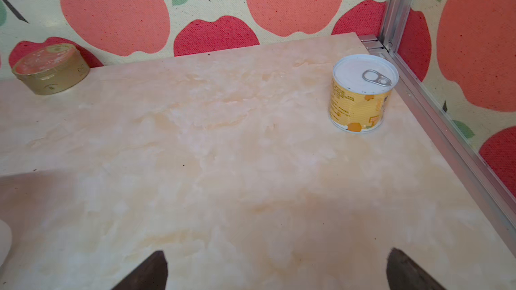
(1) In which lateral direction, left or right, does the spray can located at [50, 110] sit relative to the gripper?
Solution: Spray can not found.
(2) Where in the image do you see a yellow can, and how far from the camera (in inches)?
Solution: [362, 93], 10.1 in
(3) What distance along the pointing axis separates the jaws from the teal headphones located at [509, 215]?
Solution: Teal headphones not visible.
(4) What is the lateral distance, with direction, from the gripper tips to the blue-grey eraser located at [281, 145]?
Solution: Not in the image.
